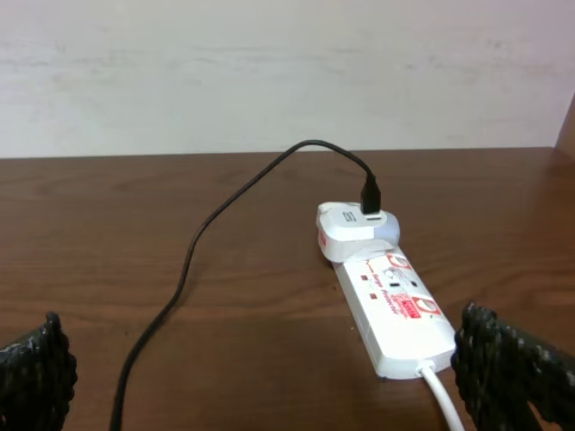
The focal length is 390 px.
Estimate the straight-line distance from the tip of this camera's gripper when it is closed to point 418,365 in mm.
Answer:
210

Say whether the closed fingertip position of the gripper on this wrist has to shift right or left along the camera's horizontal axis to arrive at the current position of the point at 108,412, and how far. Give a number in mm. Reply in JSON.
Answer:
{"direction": "left", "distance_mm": 107}

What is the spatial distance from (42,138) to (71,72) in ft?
0.376

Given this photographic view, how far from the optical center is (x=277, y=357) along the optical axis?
28.7 centimetres

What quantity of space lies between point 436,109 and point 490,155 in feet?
0.364

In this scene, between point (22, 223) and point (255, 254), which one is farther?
point (22, 223)

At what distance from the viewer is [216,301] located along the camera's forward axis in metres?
0.333

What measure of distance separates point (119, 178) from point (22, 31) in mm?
228

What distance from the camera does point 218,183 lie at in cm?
51.8

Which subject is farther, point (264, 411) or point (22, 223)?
point (22, 223)

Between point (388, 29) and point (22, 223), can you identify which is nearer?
point (22, 223)

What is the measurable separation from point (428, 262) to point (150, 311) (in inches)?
10.44

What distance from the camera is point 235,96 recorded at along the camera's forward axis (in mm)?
566

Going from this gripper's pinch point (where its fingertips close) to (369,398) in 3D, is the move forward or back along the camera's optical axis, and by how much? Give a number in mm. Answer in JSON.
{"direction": "forward", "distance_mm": 169}

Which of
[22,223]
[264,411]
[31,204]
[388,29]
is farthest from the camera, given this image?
[388,29]

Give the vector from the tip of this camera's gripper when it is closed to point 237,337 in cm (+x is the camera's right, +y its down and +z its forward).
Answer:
(-3.1, 6.0, 20.7)

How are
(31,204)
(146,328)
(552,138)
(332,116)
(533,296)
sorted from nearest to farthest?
(146,328)
(533,296)
(31,204)
(332,116)
(552,138)

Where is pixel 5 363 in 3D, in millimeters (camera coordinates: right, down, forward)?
(-55, 29, 71)

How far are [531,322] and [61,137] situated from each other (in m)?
0.618

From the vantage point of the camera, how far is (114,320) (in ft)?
1.009

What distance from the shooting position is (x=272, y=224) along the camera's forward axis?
0.440 m

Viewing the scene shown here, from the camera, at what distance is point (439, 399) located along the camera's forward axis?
256mm

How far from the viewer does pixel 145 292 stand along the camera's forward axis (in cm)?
33.6

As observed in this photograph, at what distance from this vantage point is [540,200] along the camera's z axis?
511 millimetres

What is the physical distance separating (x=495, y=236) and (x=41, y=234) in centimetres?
49.4

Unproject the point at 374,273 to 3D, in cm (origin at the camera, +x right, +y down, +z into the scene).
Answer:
(7.1, 4.8, 32.9)

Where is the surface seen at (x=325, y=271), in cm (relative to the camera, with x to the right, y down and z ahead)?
(3.5, 5.3, 37.3)
